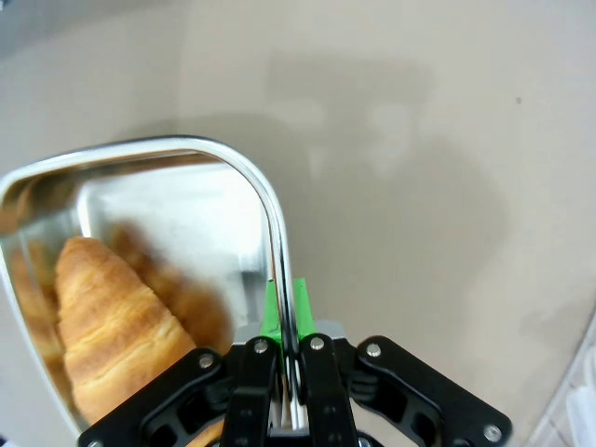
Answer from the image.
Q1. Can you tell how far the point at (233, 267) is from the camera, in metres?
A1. 0.184 metres.

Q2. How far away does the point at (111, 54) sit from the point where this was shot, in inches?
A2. 6.3 inches.

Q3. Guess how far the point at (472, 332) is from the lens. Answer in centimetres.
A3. 17.9 centimetres.

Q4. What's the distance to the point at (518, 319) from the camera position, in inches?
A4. 6.8 inches.

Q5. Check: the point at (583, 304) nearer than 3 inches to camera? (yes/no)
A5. No.

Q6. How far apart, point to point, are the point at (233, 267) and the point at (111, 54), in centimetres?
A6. 14.8 centimetres.

